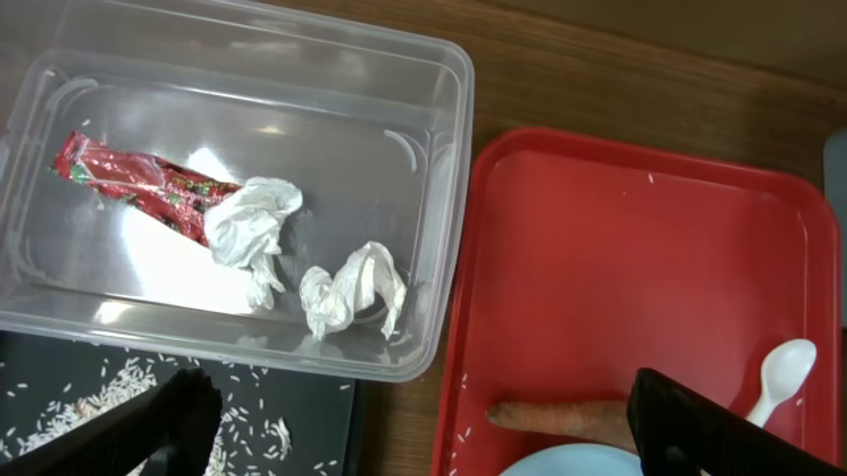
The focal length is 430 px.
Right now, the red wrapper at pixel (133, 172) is 29.2 cm from the gripper tips.
